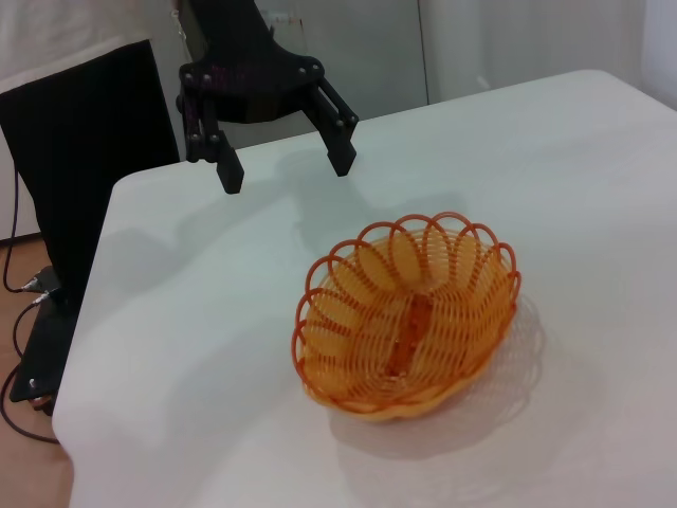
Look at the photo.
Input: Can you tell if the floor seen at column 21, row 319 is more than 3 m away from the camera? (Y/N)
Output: N.
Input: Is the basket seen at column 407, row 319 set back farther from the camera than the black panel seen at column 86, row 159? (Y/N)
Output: N.
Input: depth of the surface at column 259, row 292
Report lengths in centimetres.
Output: 53 cm.
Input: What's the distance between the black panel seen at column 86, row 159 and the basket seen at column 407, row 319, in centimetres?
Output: 96 cm.
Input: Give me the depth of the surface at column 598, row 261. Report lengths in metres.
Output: 0.50 m.
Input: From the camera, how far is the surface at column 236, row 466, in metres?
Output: 0.39 m.
